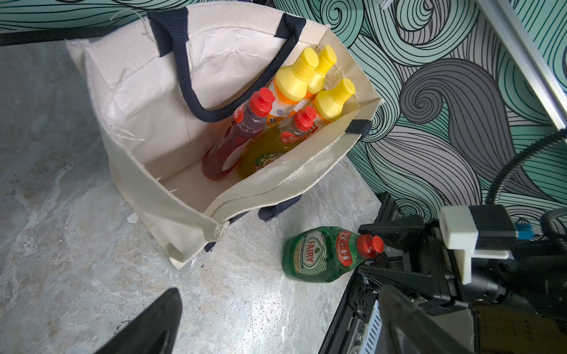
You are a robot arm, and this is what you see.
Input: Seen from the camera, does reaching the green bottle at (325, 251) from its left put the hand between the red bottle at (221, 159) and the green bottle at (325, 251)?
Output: yes
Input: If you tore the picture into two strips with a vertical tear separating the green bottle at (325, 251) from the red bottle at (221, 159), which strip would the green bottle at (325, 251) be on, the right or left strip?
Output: right
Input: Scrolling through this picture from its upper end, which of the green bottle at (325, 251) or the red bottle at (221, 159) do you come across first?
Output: the red bottle
